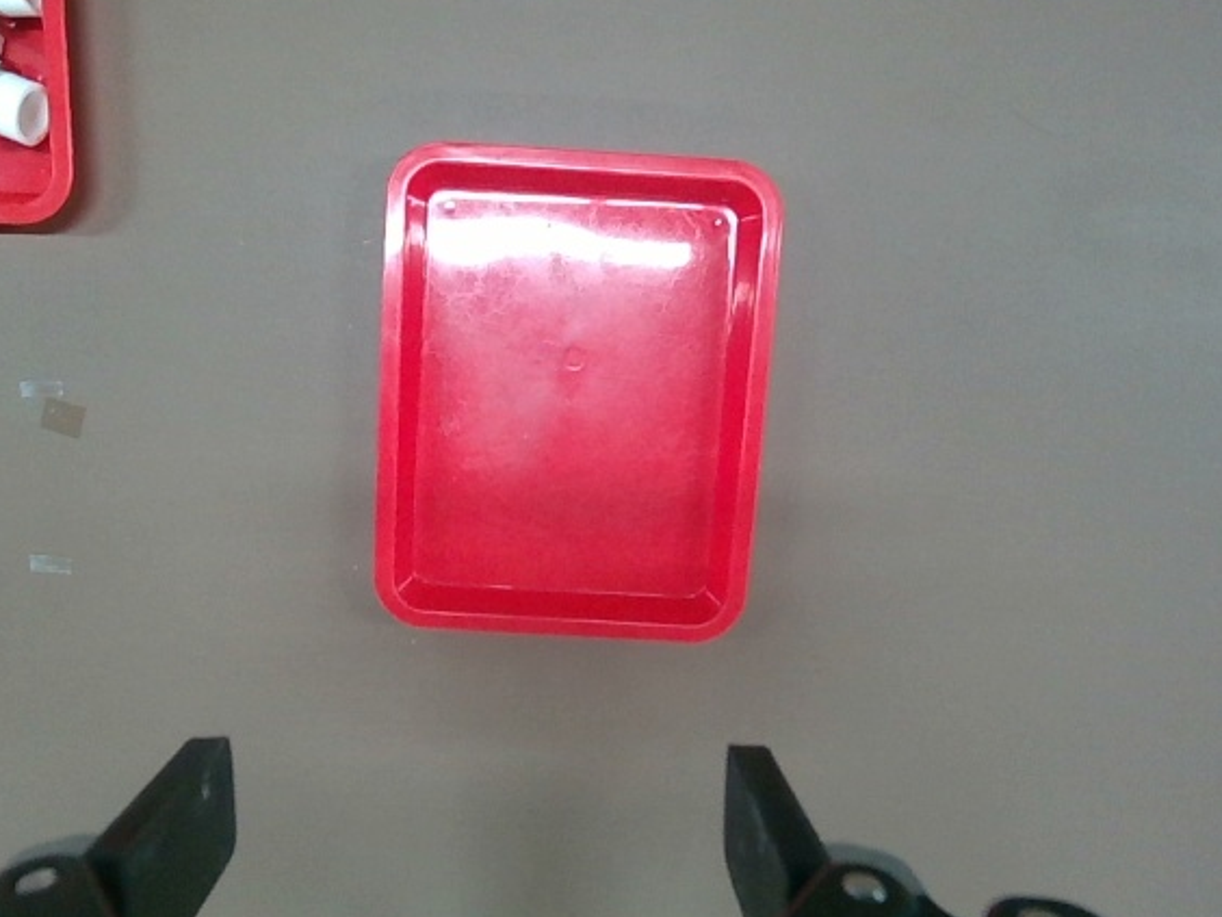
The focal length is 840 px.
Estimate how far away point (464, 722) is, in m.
0.644
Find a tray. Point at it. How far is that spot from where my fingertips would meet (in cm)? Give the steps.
Where the fingertips would meet: at (487, 762), depth ≈ 16.4 cm
Tray: at (581, 397), depth ≈ 60.4 cm
Ahead = object depth - fingertip depth = 60.4 - 16.4 = 44.0 cm
Right of the fingertips ≈ 3.9 cm
Down from the fingertips ≈ -10.2 cm
Distance = √(ahead² + right² + down²) = √(44.0² + 3.9² + (-10.2)²) = 45.3 cm
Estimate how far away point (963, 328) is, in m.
0.597
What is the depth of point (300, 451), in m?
0.613
